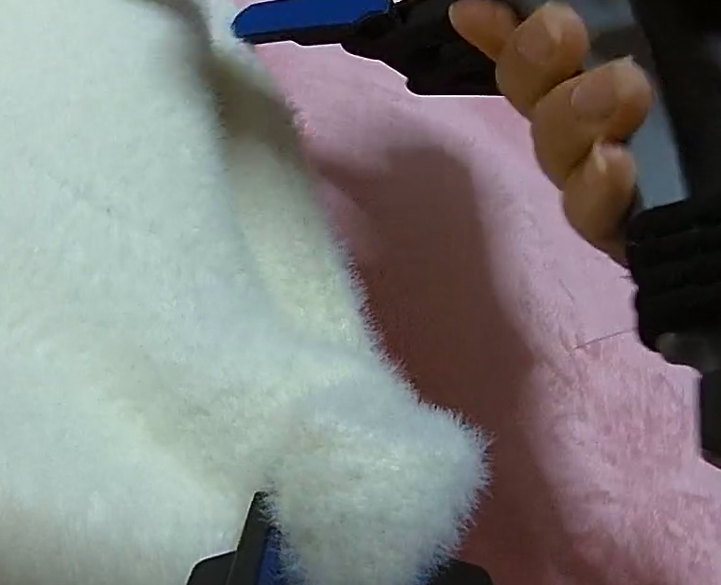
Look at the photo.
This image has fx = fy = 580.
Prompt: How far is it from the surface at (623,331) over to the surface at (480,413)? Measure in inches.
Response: 5.3 in

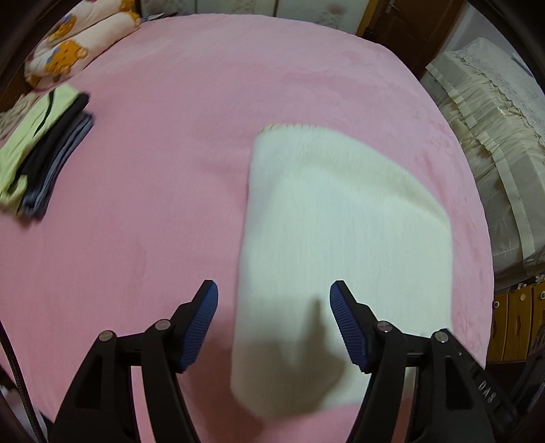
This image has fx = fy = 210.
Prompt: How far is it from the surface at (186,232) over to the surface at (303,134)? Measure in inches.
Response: 7.8 in

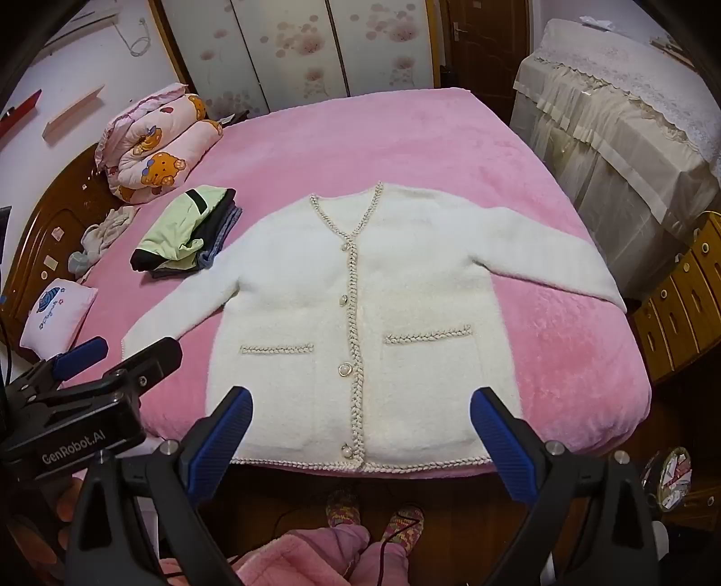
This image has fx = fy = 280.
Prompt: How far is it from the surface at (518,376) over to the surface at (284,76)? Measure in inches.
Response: 98.5 in

